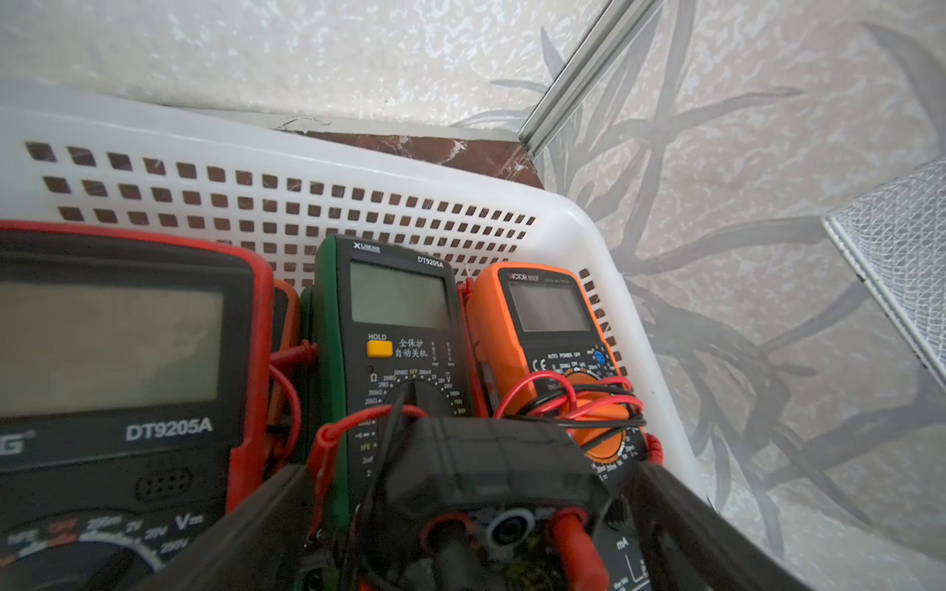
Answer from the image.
Prompt: In the camera's picture, would you move the gripper up or down to point at the basket at 573,225?
Response: up

Prompt: In the camera's picture, would you move the gripper up or down to point at the multimeter at 491,456?
Response: up

Prompt: What's the remaining forward stroke to the basket at 573,225 in centimeters? No need to be exact. Digits only.
Response: 19

Prompt: Exercise: find the lateral displacement from the fingertips to the basket at 573,225. Report lengths in centimeters. No need to be exact.
Response: 8 to the right

